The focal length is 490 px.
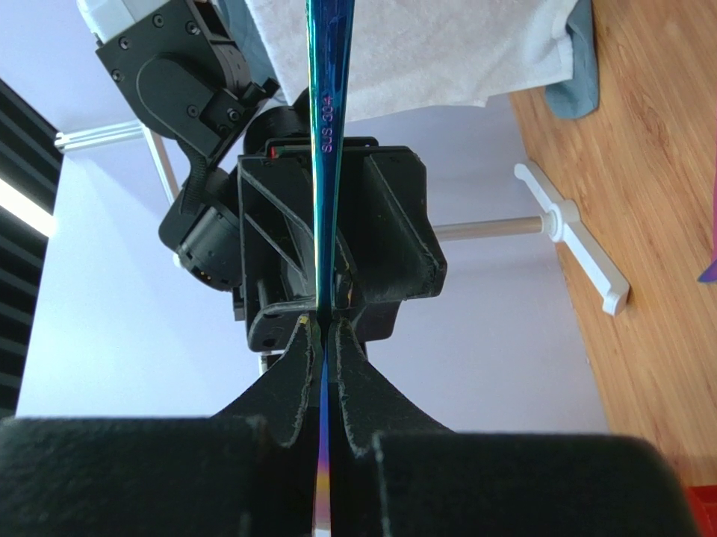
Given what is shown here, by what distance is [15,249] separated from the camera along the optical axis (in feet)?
9.399

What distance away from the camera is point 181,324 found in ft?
2.730

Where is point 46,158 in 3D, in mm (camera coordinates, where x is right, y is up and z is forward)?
(-2127, 752, 3169)

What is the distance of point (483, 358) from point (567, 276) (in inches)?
7.05

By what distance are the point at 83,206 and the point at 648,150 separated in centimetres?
97.4

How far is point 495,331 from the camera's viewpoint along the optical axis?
0.754 metres

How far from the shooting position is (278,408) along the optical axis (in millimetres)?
82

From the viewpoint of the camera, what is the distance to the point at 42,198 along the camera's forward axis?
10.182ft

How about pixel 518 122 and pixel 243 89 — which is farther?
pixel 518 122

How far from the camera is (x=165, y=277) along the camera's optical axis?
2.868 ft

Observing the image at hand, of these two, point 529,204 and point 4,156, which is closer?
point 529,204

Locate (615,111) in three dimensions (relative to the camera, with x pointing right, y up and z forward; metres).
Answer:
(0.272, 0.167, 0.530)

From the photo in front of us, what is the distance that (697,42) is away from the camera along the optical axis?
390 mm

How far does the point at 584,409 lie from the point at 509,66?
0.477 metres

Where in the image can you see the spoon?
(326,168)

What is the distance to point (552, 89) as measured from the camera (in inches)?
25.68

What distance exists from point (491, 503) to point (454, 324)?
753 millimetres

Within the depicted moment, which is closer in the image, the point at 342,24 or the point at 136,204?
the point at 342,24
